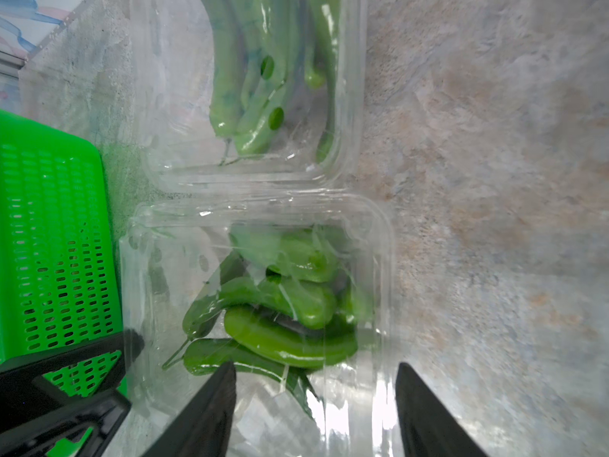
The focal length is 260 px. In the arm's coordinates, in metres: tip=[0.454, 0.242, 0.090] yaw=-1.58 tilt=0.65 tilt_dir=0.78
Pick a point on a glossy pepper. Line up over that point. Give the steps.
Glossy pepper: pixel (273, 341)
Going straight down, the gripper lands at: (378, 314)
Offset right in the picture ≈ -0.048 m
Offset up in the picture ≈ -0.010 m
Picture right, in the arm's axes = (cos(yaw), sin(yaw)) = (cos(-1.58), sin(-1.58)) = (-0.009, -1.000)
Picture up, in the arm's axes = (-sin(yaw), cos(yaw)) = (1.000, -0.009)
Move = offset right * picture right + offset up * picture up = -0.048 * (-0.009, -1.000) + (-0.010) * (1.000, -0.009) = (-0.010, 0.048) m
Goal = tip + move = (0.454, 0.242) + (-0.010, 0.048) = (0.444, 0.290) m
Distance to move = sqrt((-0.010)^2 + 0.048^2) = 0.049 m
Lined up to begin with (within 0.02 m)? 0.049 >= 0.02, so no
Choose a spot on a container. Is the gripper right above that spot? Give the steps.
Container: pixel (275, 432)
Going straight down, the gripper lands at: (378, 314)
Offset right in the picture ≈ -0.080 m
Offset up in the picture ≈ -0.101 m
Picture right, in the arm's axes = (cos(yaw), sin(yaw)) = (cos(-1.58), sin(-1.58)) = (-0.009, -1.000)
Picture up, in the arm's axes = (-sin(yaw), cos(yaw)) = (1.000, -0.009)
Move = offset right * picture right + offset up * picture up = -0.080 * (-0.009, -1.000) + (-0.101) * (1.000, -0.009) = (-0.100, 0.081) m
Goal = tip + move = (0.454, 0.242) + (-0.100, 0.081) = (0.354, 0.323) m
Distance to move = sqrt((-0.100)^2 + 0.081^2) = 0.129 m
Lined up (within 0.02 m)? 0.129 >= 0.02, so no
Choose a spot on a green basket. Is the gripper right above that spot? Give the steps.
Green basket: pixel (43, 293)
Going straight down, the gripper lands at: (378, 314)
Offset right in the picture ≈ -0.302 m
Offset up in the picture ≈ -0.012 m, ignoring height (the point only appears above the landing spot because of the viewpoint)
Picture right, in the arm's axes = (cos(yaw), sin(yaw)) = (cos(-1.58), sin(-1.58)) = (-0.009, -1.000)
Picture up, in the arm's axes = (-sin(yaw), cos(yaw)) = (1.000, -0.009)
Move = offset right * picture right + offset up * picture up = -0.302 * (-0.009, -1.000) + (-0.012) * (1.000, -0.009) = (-0.009, 0.302) m
Goal = tip + move = (0.454, 0.242) + (-0.009, 0.302) = (0.445, 0.544) m
Distance to move = sqrt((-0.009)^2 + 0.302^2) = 0.302 m
Lined up (within 0.02 m)? 0.302 >= 0.02, so no
